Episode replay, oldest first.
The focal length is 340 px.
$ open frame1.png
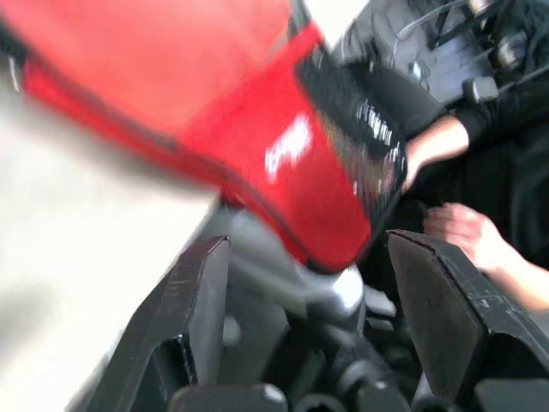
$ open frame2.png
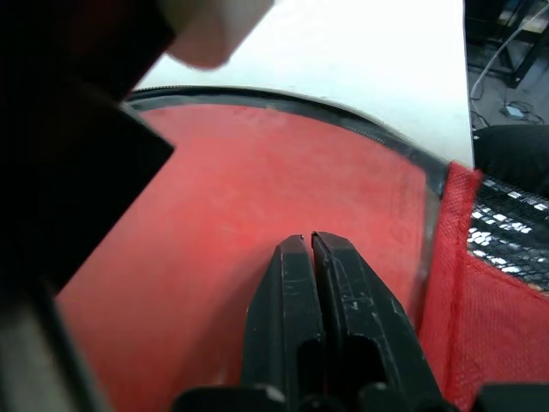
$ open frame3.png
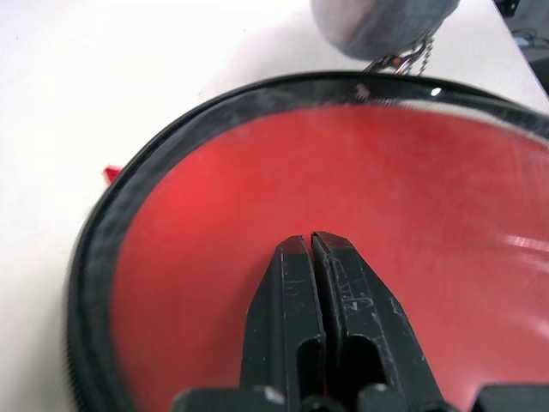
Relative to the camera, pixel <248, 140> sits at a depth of 5.6in.
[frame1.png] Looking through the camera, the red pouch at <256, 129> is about 6.7in away.
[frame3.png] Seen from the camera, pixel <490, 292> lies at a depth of 4.0in.
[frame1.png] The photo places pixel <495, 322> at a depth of 2.4in.
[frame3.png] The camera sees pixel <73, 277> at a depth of 3.9in.
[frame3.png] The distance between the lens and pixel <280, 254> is 3.3in.
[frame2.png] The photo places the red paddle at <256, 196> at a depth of 5.1in.
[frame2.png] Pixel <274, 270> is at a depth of 3.1in.
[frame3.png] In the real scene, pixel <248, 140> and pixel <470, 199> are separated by 3.5in, point to point.
